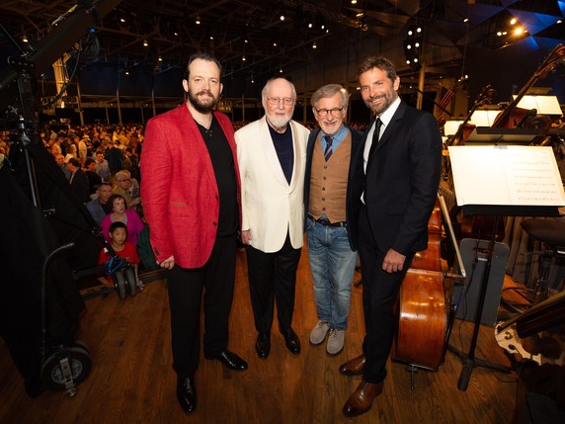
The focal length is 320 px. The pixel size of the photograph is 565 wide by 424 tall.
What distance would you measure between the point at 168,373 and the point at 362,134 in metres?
2.13

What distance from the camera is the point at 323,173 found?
6.98 ft

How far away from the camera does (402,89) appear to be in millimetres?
19057

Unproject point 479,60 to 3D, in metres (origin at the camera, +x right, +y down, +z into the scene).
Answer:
(5.33, -4.09, 8.64)

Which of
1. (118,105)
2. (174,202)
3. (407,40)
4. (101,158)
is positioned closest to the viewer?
(174,202)

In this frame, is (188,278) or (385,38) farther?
(385,38)

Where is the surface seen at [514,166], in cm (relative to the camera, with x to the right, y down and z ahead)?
(136, -27, 187)

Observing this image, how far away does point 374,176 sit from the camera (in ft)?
5.72

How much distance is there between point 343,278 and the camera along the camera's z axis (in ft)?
7.51

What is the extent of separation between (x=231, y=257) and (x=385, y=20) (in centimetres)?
1035

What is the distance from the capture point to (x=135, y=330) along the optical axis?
2.73m

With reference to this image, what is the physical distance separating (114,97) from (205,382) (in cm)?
2379

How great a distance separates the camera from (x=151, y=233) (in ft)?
5.70

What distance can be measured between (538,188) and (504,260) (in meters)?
1.07

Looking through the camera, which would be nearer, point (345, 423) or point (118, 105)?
point (345, 423)

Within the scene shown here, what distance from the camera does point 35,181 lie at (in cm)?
193

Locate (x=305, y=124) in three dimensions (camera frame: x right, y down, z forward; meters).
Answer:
(1.60, -6.04, 22.05)

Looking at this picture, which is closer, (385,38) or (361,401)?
(361,401)

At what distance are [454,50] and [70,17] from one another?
11.3m

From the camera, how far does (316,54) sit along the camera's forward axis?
20.0 metres

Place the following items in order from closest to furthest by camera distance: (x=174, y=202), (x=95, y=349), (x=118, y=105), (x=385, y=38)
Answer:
(x=174, y=202) → (x=95, y=349) → (x=385, y=38) → (x=118, y=105)

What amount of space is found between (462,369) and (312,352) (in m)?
1.04

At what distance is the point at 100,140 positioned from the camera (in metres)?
10.2
